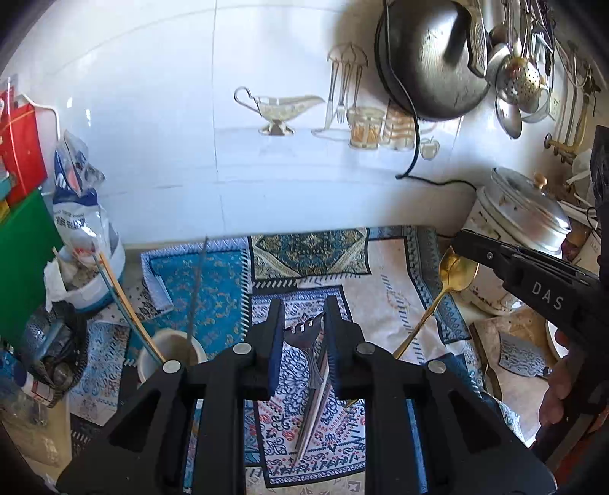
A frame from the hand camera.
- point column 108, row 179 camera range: 12.2 in
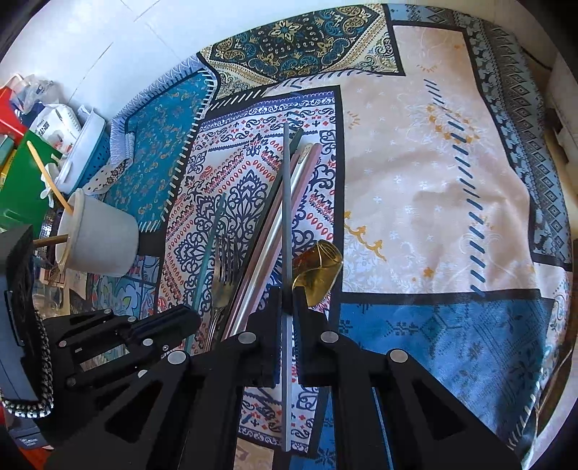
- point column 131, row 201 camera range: 10.2 in
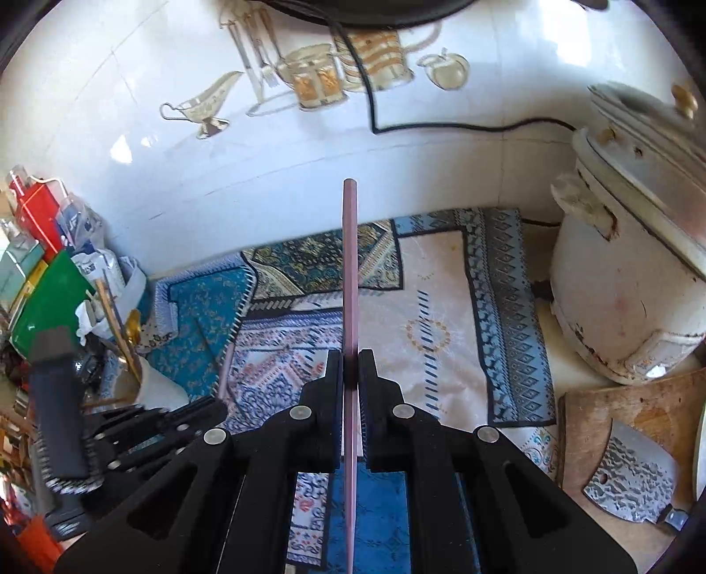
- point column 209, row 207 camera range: 14.6 in
